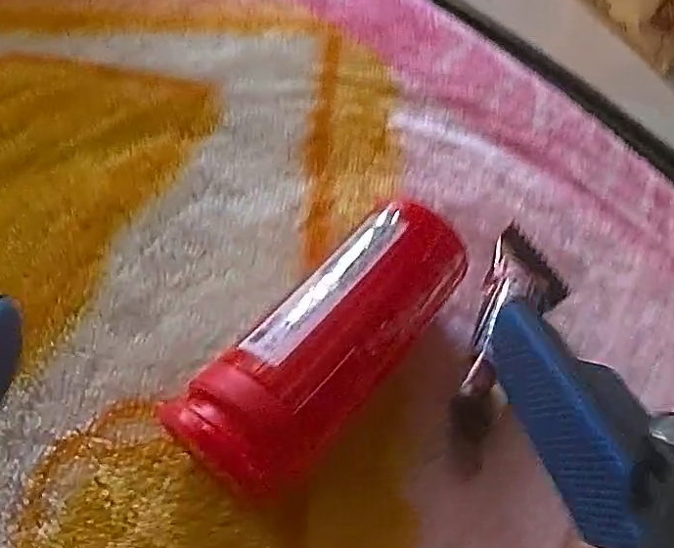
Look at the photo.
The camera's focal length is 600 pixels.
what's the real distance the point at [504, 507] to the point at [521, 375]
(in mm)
70 mm
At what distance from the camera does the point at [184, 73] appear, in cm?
21.3 cm
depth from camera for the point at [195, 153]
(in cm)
19.4 cm
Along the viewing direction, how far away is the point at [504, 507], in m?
0.158 m
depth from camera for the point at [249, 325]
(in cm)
16.6 cm
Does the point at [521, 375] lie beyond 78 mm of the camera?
yes
